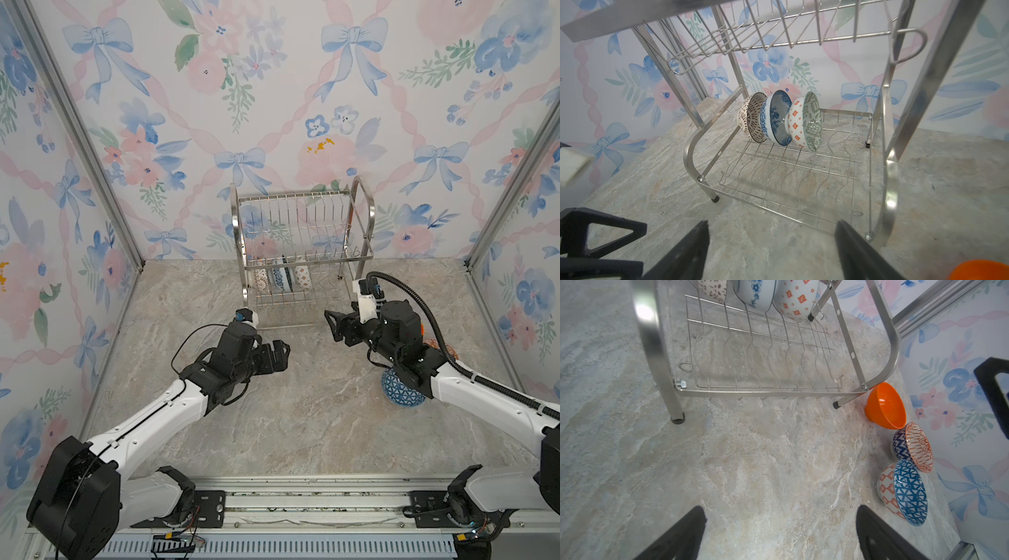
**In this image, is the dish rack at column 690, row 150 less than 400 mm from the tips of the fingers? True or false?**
true

